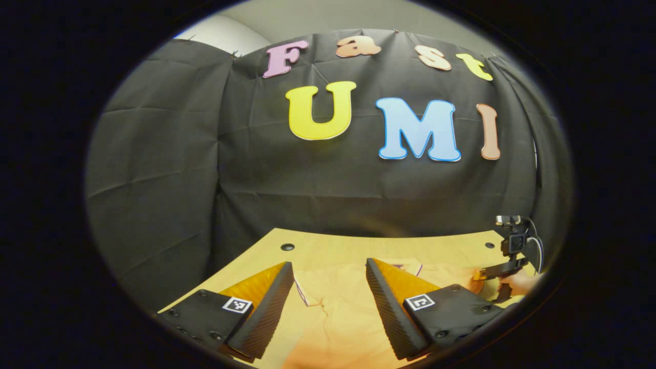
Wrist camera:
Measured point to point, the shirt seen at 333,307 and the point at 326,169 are 63.5 cm apart.
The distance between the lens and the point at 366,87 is 66.7 cm.
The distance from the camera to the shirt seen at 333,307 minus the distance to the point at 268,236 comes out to -40.5 cm.
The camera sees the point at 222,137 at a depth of 90.5 cm.
